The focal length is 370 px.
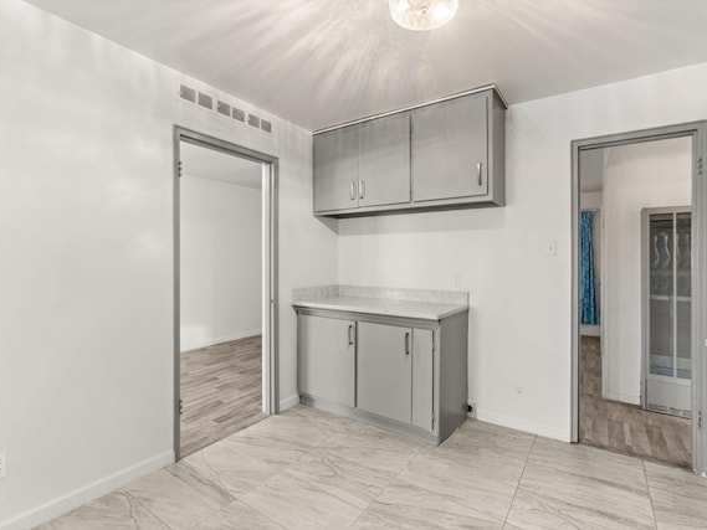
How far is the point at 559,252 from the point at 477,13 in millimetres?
1635

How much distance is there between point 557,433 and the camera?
2.55 m

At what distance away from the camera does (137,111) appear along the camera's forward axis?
2.21 metres

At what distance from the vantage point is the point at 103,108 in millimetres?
2070

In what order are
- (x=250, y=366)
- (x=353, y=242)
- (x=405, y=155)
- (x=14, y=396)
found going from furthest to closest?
(x=250, y=366) > (x=353, y=242) > (x=405, y=155) > (x=14, y=396)

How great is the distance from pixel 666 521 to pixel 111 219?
10.7 feet

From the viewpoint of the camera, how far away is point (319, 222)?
353cm

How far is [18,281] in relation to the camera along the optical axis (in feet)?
5.86

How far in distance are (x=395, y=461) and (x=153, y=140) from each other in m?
2.50

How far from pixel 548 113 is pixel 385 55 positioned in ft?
4.32

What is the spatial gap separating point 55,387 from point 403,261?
246cm

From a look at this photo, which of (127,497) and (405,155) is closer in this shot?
(127,497)

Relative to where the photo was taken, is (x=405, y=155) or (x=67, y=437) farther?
(x=405, y=155)

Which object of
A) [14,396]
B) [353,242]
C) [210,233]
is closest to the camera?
[14,396]

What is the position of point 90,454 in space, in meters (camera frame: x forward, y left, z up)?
(2.02, 1.40, -1.01)

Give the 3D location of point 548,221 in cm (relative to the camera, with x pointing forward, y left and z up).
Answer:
(259, -141, 31)

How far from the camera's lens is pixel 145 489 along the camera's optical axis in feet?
6.93

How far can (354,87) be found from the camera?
99.5 inches

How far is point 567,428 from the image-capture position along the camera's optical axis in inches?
99.3

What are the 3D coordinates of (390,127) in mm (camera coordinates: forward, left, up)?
(2947, -306, 1110)

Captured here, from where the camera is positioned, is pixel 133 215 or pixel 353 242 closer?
pixel 133 215

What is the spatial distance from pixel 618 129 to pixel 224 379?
4.14 metres

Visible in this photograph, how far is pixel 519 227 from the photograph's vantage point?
270 cm
